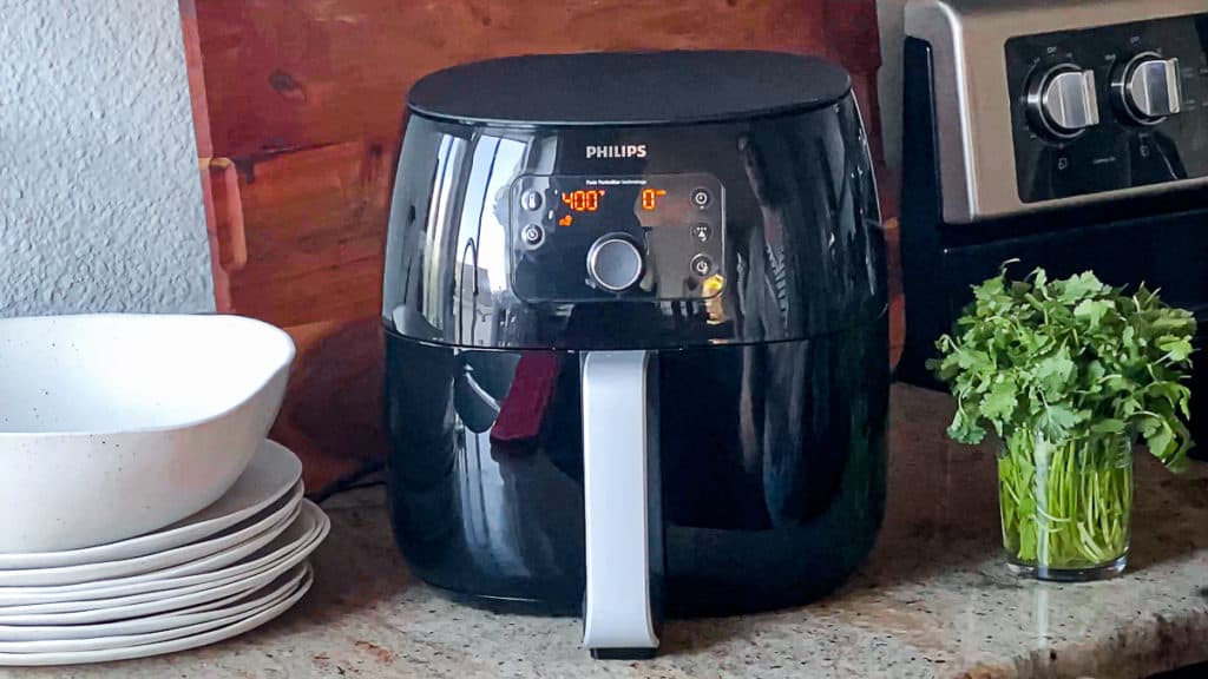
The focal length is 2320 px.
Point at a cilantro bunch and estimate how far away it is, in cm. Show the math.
Position in the image: (1069, 362)
Endpoints: (937, 345), (1186, 377)
Apparent size = sqrt((1186 - 937)**2 + (377 - 345)**2) = 251 px
Actual size ~ 15.5 cm
Distance from the camera = focal length * actual size / apparent size = 2320 * 15.5 / 251 = 143.3 cm
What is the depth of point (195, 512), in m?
1.392
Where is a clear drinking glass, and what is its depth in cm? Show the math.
Position in the image: (1065, 505)
Endpoints: (1061, 442), (1072, 580)
Apparent size = sqrt((1072 - 1061)**2 + (580 - 442)**2) = 138 px
Actual size ~ 8.7 cm
Distance from the camera = focal length * actual size / apparent size = 2320 * 8.7 / 138 = 146.3 cm
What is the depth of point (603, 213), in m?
1.355
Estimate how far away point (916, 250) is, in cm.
186.0
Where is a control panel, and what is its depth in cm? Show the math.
Position in the image: (616, 238)
Endpoints: (512, 238), (722, 236)
Apparent size = sqrt((722 - 512)**2 + (238 - 236)**2) = 210 px
Actual size ~ 12.3 cm
Distance from the camera = focal length * actual size / apparent size = 2320 * 12.3 / 210 = 135.9 cm
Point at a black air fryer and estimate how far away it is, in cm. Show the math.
Position in the image: (636, 337)
Endpoints: (631, 651), (641, 57)
Apparent size = sqrt((641 - 631)**2 + (651 - 57)**2) = 594 px
Actual size ~ 35.7 cm
Distance from the camera = focal length * actual size / apparent size = 2320 * 35.7 / 594 = 139.4 cm
